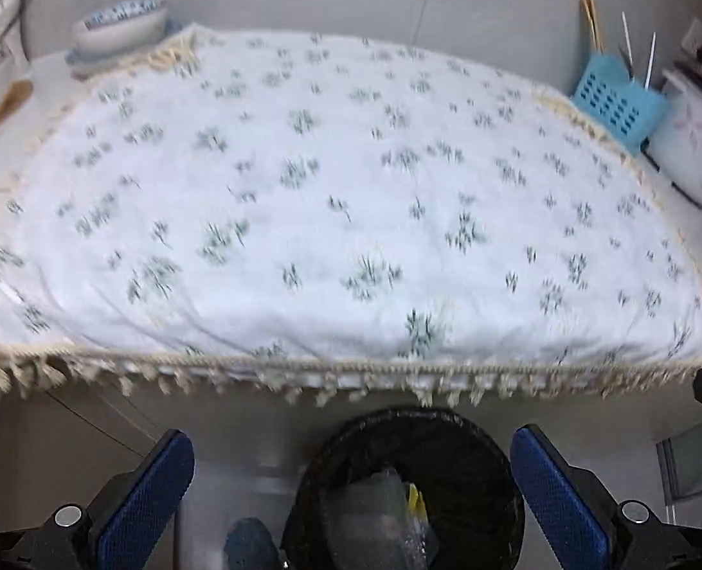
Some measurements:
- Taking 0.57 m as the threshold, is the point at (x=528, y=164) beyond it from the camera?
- nope
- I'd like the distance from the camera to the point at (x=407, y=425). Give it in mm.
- 465 mm
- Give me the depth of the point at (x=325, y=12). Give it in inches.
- 21 in
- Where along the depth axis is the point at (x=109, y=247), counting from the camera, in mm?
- 266 mm
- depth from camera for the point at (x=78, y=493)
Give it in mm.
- 358 mm
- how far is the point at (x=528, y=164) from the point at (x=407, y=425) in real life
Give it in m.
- 0.35 m
